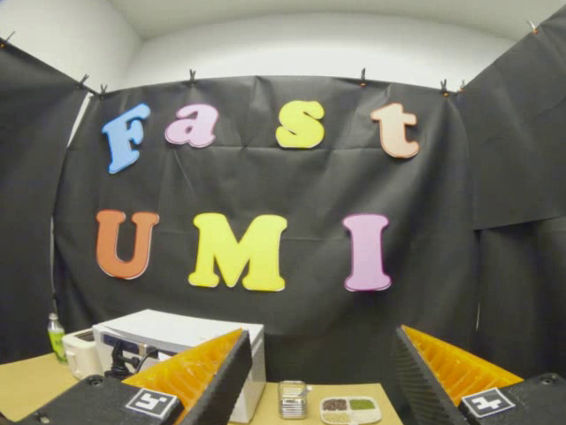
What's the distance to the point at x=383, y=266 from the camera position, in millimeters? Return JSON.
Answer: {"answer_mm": 918}
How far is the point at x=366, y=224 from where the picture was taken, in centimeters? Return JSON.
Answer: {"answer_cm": 95.5}
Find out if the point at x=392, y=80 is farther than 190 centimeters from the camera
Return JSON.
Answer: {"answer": false}
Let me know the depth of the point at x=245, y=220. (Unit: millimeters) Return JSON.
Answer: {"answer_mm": 1031}
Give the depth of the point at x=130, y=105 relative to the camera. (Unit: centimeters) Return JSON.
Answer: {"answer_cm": 112.9}
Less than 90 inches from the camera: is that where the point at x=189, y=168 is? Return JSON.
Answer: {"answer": true}
